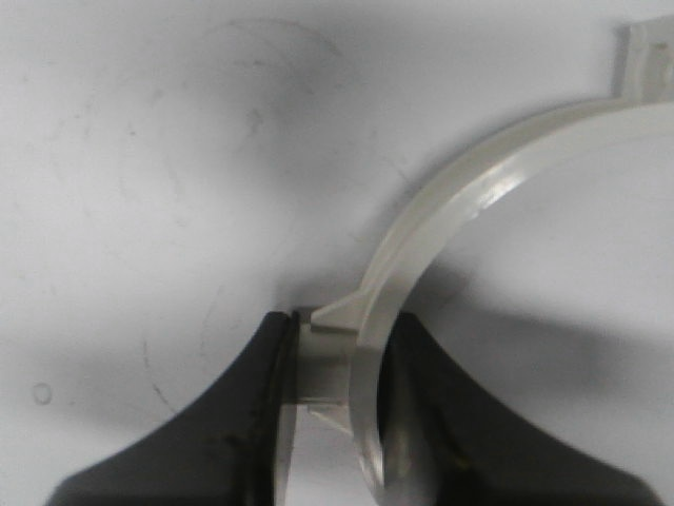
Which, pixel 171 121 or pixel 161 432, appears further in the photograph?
pixel 171 121

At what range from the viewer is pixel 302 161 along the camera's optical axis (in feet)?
0.401

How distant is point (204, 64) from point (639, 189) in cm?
10.7

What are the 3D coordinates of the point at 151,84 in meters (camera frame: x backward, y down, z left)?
(-0.117, -0.033, 0.042)

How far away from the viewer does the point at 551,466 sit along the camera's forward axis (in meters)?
0.065

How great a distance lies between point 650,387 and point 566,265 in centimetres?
4.3

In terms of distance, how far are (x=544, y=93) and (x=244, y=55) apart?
7.0 centimetres

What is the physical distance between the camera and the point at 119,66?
0.116 meters

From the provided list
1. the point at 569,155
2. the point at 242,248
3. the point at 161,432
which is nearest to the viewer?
the point at 161,432

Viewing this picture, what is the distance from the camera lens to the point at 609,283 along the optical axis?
0.132 metres

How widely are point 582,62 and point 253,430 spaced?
0.106 meters

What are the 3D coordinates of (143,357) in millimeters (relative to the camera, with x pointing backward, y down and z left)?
(-131, 32, 49)

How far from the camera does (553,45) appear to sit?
119 mm

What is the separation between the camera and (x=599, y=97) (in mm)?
122

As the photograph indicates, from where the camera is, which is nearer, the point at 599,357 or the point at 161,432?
the point at 161,432

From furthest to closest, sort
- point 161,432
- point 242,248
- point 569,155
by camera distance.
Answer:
point 242,248
point 569,155
point 161,432

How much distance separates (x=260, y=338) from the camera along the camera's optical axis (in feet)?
0.349

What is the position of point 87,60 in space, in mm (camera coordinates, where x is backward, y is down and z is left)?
(-115, -37, 55)

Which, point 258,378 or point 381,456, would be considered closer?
point 258,378

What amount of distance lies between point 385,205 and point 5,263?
0.302 feet

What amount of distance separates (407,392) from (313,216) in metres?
0.049

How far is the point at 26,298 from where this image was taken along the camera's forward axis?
0.127m

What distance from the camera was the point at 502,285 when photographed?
131 mm
